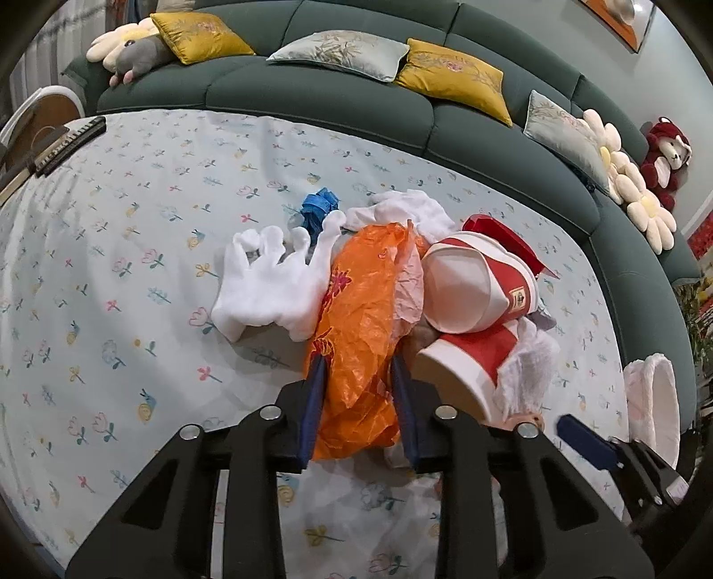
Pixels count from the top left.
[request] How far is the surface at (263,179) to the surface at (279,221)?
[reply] 66 mm.
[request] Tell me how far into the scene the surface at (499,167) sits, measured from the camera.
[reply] 659 mm.
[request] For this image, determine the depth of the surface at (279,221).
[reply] 225 mm.
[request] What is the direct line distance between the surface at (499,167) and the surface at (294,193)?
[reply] 675 mm.
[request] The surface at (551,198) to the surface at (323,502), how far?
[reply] 936 mm.
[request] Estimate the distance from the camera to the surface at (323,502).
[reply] 119 mm.
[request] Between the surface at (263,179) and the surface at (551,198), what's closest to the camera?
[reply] The surface at (263,179).
